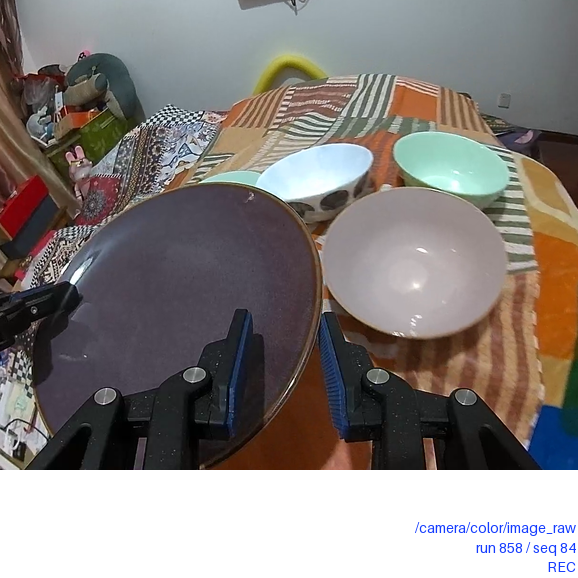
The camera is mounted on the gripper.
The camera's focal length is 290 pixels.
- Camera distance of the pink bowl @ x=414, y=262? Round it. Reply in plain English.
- The pink bowl @ x=414, y=262 sits about 26cm away.
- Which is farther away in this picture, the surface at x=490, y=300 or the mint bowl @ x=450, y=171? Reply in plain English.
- The mint bowl @ x=450, y=171 is farther.
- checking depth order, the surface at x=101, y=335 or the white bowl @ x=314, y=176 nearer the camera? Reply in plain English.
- The surface at x=101, y=335 is in front.
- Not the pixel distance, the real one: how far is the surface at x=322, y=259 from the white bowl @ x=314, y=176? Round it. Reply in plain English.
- About 18cm apart.
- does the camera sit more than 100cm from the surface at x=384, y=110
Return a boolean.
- False
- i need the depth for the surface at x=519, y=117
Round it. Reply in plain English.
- The depth is 132cm.
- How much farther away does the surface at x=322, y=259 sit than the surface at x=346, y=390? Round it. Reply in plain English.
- 16cm.
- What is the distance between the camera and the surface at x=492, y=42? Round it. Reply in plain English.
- I'd estimate 105cm.
